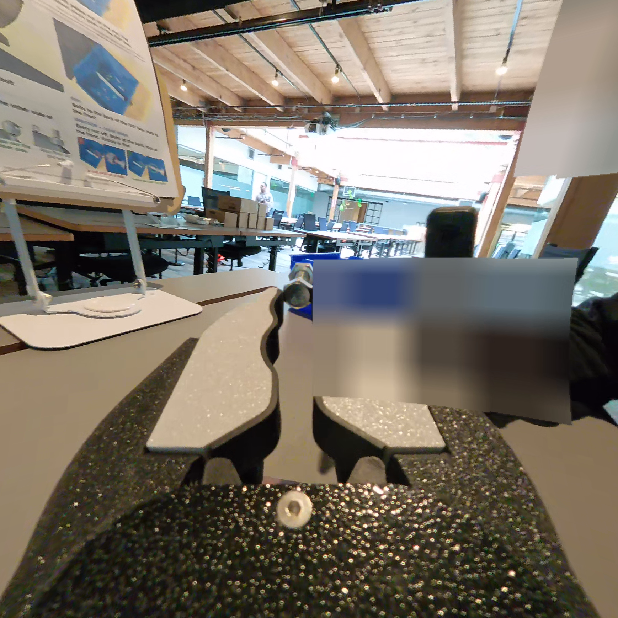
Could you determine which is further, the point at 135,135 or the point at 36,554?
the point at 135,135

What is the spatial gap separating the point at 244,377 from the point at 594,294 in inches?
213.27

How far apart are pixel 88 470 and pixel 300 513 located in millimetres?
44

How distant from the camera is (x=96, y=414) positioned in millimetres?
219

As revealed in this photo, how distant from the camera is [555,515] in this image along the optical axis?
0.693 feet

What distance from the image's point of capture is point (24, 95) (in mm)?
316

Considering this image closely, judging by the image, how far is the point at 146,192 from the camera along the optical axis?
451mm

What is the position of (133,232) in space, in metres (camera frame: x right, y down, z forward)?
(-0.288, -0.124, 0.458)

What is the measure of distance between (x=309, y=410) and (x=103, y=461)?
0.23 m

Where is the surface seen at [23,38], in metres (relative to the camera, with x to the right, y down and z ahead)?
(-0.323, -0.304, 0.316)

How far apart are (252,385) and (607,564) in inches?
10.50

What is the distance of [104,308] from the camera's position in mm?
384

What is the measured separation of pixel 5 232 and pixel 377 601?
5.609 feet

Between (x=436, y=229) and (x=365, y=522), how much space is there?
28.9 cm

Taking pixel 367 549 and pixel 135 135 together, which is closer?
pixel 367 549

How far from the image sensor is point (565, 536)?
19.8 cm

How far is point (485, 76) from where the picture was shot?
468.5cm

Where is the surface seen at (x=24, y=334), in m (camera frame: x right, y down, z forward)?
(-0.315, 0.028, 0.301)

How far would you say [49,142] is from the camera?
1.116 ft

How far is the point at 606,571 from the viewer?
18.0 centimetres

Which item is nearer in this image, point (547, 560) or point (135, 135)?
point (547, 560)
